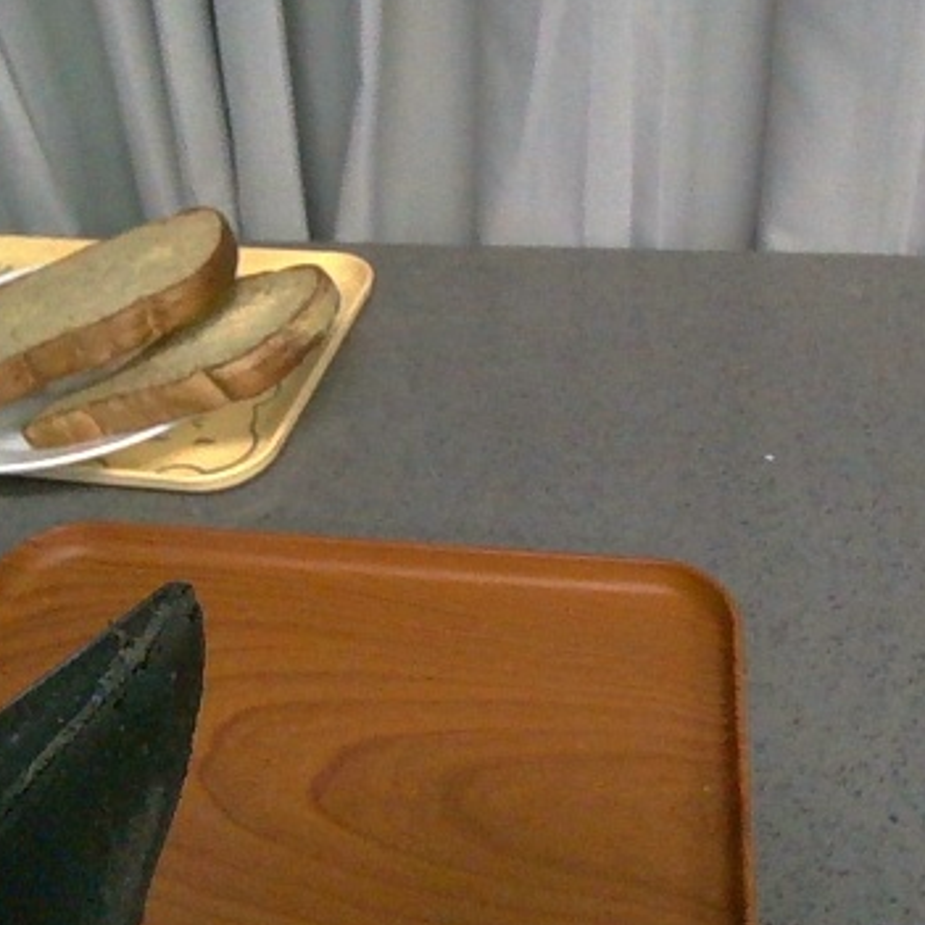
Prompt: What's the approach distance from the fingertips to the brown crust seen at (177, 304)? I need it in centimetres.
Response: 35.8 cm

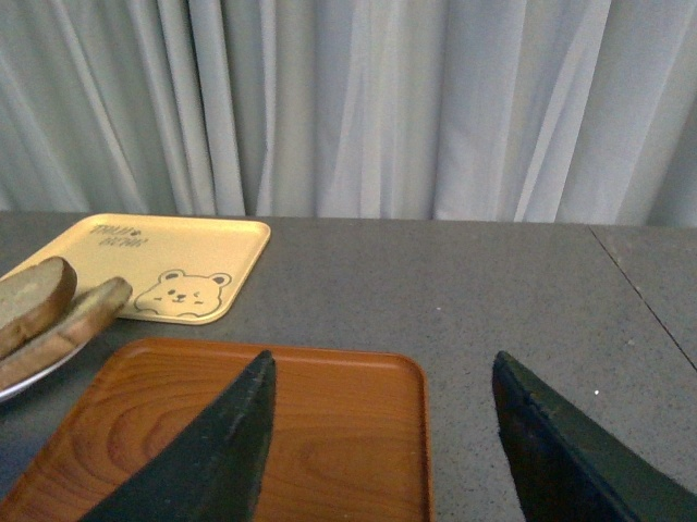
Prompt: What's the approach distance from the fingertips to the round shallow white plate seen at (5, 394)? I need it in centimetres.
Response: 16.8 cm

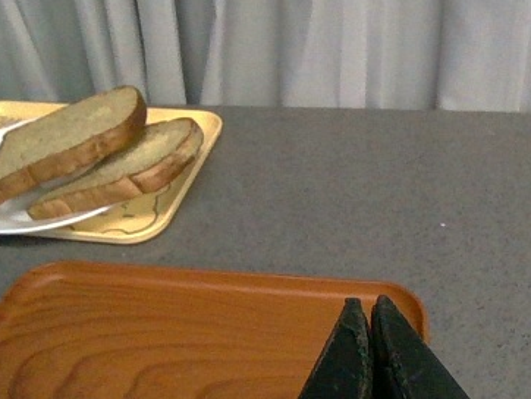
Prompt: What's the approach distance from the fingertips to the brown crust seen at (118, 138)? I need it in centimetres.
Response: 36.1 cm

